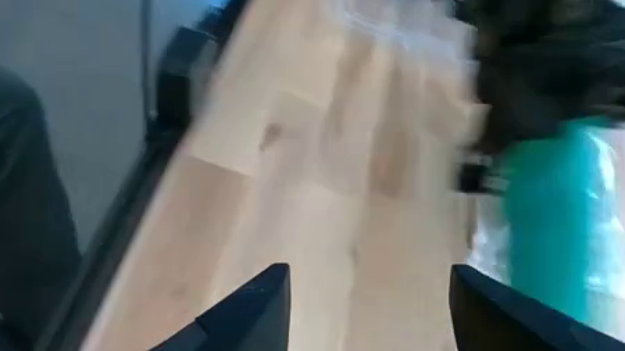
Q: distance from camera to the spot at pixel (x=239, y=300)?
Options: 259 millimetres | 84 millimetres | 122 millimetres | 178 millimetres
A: 84 millimetres
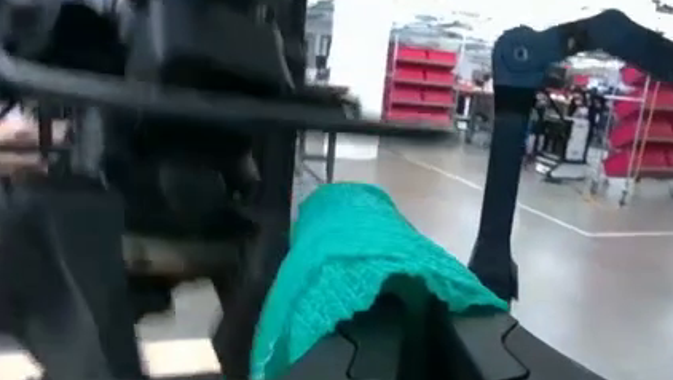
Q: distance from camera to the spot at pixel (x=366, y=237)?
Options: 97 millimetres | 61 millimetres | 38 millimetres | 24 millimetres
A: 97 millimetres
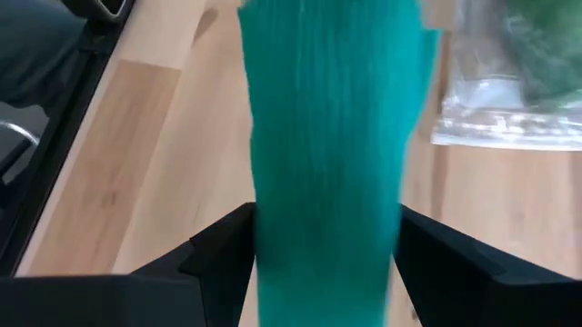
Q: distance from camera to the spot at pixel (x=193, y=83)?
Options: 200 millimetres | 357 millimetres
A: 200 millimetres
